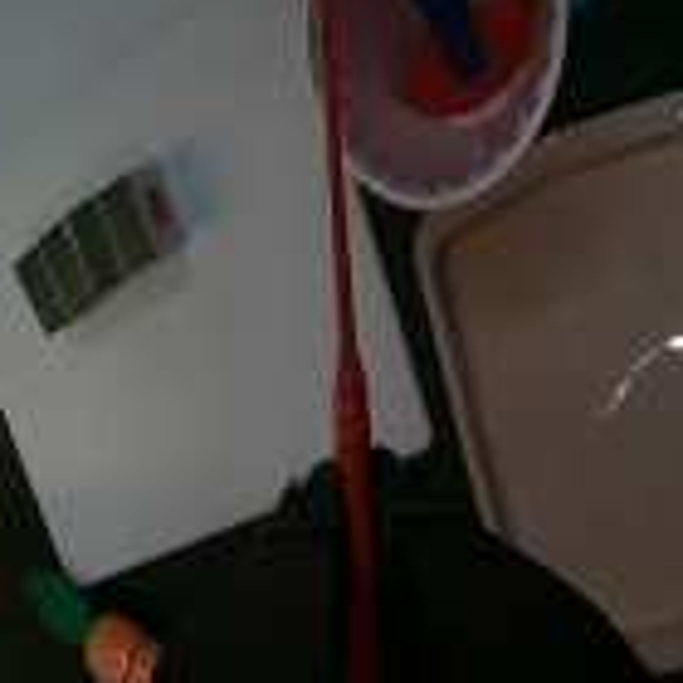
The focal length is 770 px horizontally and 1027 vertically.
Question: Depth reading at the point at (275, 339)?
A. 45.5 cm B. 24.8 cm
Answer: A

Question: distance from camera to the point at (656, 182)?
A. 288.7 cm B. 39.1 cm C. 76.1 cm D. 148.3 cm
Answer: B

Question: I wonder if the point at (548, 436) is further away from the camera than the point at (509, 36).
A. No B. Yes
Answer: B

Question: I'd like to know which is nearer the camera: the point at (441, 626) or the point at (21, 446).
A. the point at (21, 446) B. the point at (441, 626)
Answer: B

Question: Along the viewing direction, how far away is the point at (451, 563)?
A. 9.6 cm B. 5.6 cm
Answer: A

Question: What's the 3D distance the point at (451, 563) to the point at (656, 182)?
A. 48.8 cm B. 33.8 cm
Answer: B

